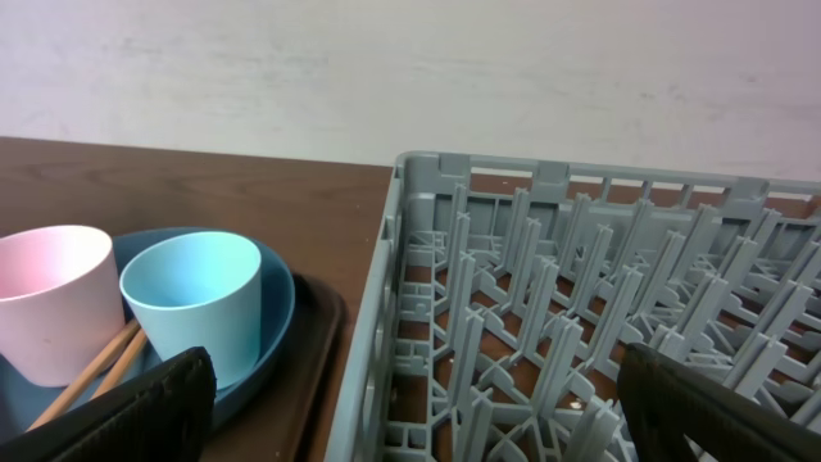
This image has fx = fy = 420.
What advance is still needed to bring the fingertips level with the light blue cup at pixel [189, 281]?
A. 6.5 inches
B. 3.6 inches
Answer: A. 6.5 inches
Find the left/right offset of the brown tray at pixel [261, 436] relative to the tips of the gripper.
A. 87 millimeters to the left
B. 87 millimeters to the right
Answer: A. 87 millimeters to the left
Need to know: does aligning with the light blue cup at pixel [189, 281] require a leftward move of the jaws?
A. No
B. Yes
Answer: B. Yes
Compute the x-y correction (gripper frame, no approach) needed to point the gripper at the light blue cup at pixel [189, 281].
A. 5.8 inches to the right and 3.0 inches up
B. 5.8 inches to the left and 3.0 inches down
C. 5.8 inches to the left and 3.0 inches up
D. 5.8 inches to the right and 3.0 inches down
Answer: B. 5.8 inches to the left and 3.0 inches down
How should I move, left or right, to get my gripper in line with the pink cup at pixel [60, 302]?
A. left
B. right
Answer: A. left
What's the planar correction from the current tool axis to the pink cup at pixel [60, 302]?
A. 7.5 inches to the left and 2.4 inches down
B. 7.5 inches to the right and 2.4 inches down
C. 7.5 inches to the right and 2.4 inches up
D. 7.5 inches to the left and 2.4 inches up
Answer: A. 7.5 inches to the left and 2.4 inches down
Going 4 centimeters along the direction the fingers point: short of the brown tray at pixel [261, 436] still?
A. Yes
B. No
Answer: A. Yes
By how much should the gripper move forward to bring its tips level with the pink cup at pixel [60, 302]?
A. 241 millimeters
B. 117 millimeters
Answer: B. 117 millimeters
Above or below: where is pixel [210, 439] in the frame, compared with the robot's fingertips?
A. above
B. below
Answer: B. below
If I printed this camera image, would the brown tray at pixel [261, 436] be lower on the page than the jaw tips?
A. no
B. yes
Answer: B. yes
